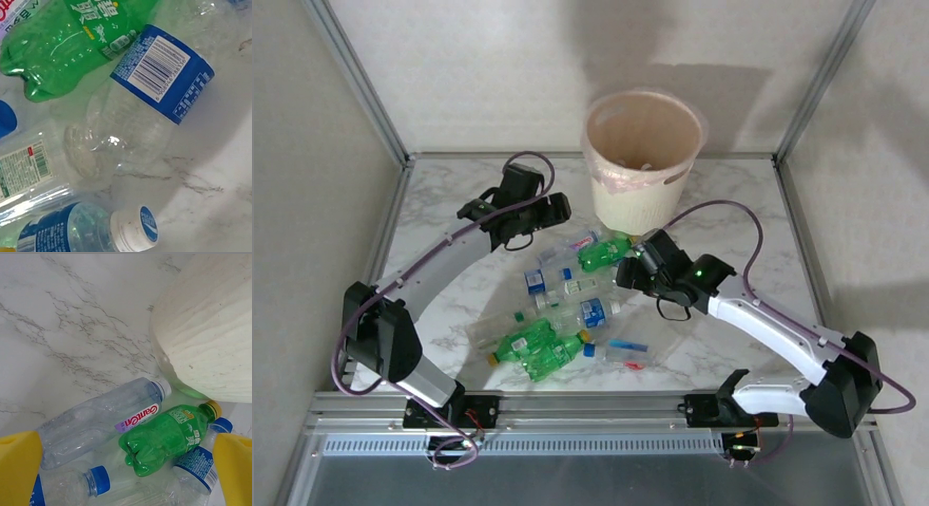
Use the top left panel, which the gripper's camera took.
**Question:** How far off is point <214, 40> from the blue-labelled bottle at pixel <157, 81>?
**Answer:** 0.048 m

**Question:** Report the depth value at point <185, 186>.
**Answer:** 0.239 m

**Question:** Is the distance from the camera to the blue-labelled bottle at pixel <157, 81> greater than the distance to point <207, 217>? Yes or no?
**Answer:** No

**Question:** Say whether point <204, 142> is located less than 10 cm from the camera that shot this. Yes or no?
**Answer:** No

